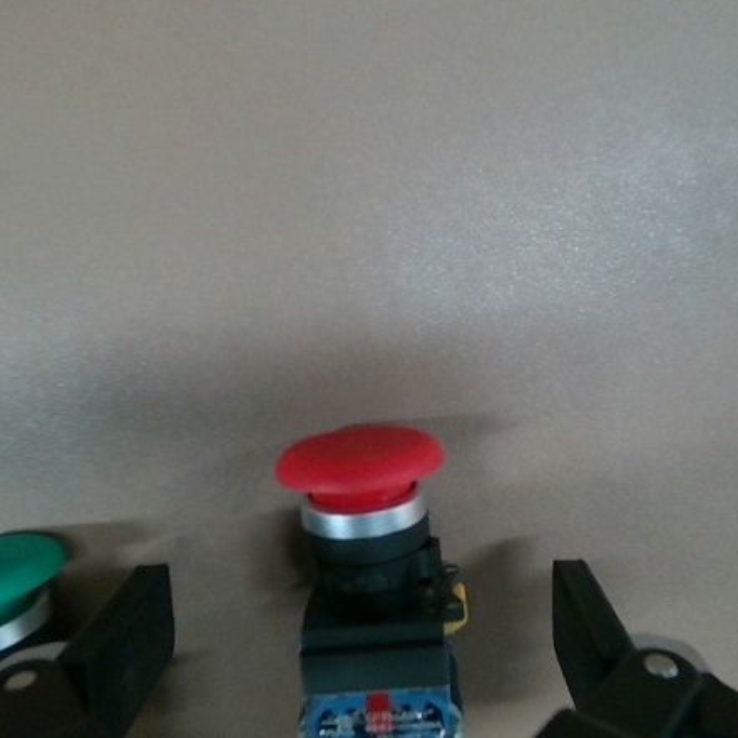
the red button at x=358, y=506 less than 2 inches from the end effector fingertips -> Yes
